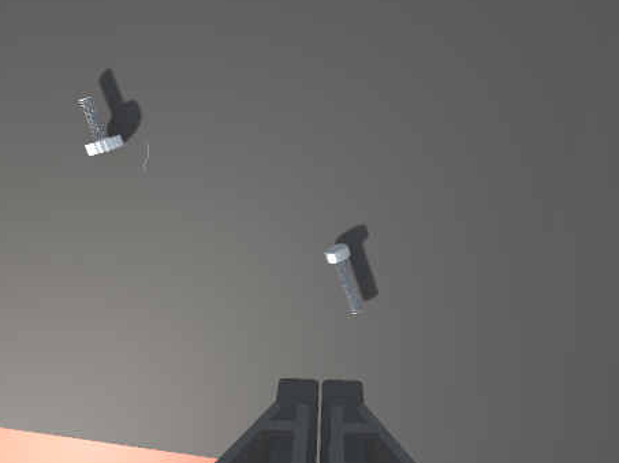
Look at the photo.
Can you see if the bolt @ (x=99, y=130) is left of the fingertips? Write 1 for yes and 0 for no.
1
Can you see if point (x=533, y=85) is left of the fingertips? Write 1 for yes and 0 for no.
0
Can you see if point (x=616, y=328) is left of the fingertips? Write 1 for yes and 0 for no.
0
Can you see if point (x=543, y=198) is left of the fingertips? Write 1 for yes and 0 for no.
0
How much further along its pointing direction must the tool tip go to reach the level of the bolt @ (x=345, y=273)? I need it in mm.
103
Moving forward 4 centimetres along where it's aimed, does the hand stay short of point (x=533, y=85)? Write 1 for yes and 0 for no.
1
